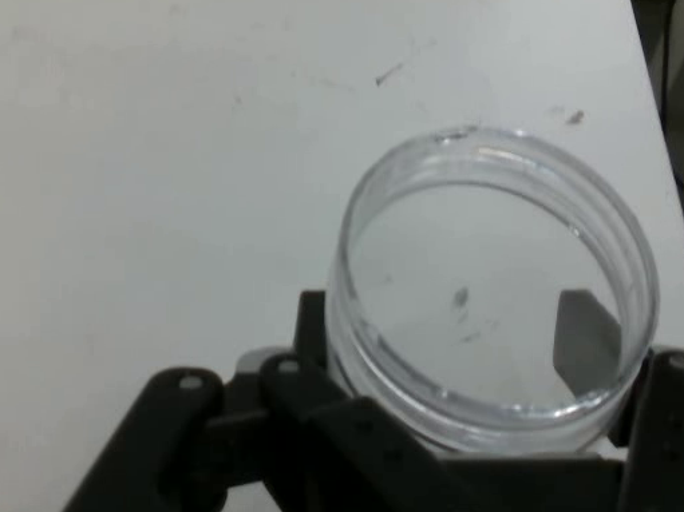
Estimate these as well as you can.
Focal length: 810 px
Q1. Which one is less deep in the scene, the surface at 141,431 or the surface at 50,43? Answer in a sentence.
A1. Pretty sure it's the surface at 141,431.

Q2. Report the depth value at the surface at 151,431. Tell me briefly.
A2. Roughly 12.5 cm.

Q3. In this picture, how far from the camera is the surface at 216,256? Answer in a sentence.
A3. Its depth is about 35.1 cm.

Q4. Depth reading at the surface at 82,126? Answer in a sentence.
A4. The depth is 39.1 cm.

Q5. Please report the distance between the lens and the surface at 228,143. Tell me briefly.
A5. Roughly 38.9 cm.

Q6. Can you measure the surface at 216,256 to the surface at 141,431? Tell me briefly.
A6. About 22.9 cm.

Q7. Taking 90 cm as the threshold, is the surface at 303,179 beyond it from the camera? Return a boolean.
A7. false

